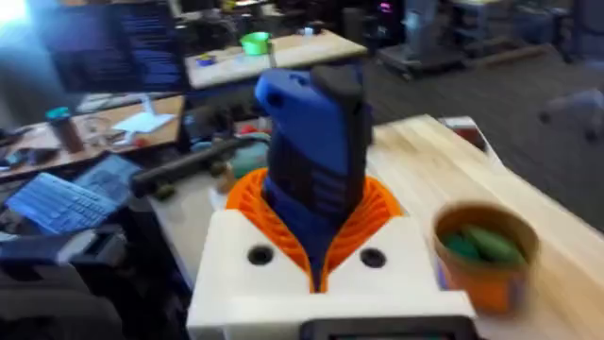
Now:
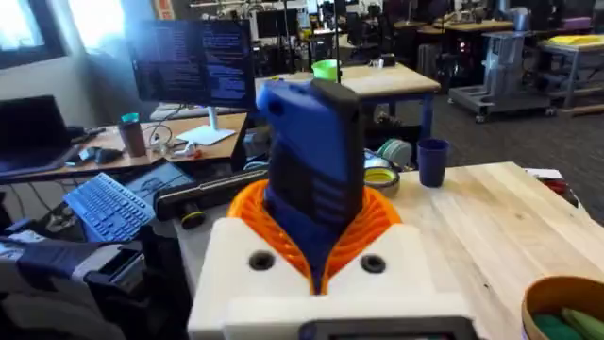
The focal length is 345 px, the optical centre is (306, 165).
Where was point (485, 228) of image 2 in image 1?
[408, 174]
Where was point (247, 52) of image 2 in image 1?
[173, 33]
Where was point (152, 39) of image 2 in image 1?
[66, 27]
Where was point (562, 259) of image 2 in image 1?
[466, 189]
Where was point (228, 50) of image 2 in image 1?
[153, 33]
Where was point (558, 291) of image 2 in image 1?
[458, 213]
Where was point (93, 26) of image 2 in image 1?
out of view
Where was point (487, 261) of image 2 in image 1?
[410, 200]
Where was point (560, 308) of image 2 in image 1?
[459, 225]
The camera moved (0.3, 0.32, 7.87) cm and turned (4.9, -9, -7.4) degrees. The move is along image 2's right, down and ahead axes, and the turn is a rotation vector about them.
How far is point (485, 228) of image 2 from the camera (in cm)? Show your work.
Match in image 1: (408, 174)
Lens distortion: small
Corrected for the turn = (408, 174) rotated by (-4.9, 9, 7.4) degrees = (467, 223)
Shift in x = 467 - 485 = -18 px
Pixels from centre = 467 - 306 = 161 px
Depth = (focal length · move right - pixels from centre · move ahead) / shift = (345 · 0.3 - 161 · 7.87) / (-18) = (103.5 - 1267.07) / (-18) = -1163.57 / (-18) = 64.6 cm
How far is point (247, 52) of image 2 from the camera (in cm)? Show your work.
Match in image 1: (173, 33)
Lens distortion: small
Corrected for the turn = (173, 33) rotated by (-4.9, 9, 7.4) degrees = (250, 59)
Shift in y = 59 - 52 = 7 px, too small to triangulate
Estimated depth ≈ 116.3 cm
